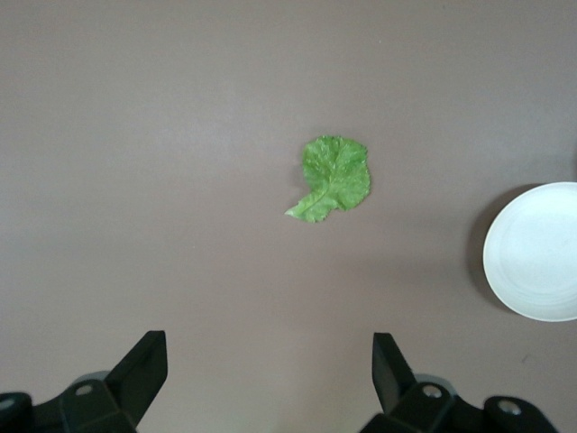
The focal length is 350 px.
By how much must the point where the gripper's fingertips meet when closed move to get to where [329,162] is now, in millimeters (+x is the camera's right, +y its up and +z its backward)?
(74, 159, -422)

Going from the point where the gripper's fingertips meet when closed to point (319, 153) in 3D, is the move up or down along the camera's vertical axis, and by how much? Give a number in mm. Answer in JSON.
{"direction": "up", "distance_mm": 174}

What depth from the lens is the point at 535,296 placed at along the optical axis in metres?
0.574

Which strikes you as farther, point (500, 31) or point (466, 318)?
point (466, 318)

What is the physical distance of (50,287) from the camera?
0.692 meters

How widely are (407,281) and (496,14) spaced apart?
44.5cm

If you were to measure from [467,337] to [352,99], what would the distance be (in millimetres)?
458

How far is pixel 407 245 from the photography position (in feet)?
1.969

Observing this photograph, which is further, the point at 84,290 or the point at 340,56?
the point at 84,290

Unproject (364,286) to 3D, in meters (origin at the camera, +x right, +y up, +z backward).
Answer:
(0.130, -0.117, -0.619)

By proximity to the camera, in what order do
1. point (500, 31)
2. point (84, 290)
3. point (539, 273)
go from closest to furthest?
point (500, 31) < point (539, 273) < point (84, 290)

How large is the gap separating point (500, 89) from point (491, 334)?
410mm

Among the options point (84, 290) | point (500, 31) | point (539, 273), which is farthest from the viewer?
point (84, 290)

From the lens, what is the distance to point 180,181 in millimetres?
629

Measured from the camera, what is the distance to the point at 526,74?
540 millimetres

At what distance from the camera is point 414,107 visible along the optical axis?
567mm

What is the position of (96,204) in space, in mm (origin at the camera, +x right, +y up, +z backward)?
(-366, 30, -654)

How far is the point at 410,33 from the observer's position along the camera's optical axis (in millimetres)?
551

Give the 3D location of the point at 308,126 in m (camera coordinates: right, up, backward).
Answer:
(0.029, 0.158, -0.590)

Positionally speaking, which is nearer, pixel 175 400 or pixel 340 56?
pixel 340 56

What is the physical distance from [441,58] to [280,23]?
0.265 m

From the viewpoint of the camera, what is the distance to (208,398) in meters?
0.687

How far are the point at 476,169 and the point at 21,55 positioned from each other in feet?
2.702

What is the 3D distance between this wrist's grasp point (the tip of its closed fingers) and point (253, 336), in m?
0.521

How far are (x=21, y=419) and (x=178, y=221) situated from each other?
1.846 feet

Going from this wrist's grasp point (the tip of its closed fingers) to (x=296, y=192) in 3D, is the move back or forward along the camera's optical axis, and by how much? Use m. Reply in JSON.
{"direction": "forward", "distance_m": 0.445}

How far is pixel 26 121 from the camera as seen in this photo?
25.45 inches
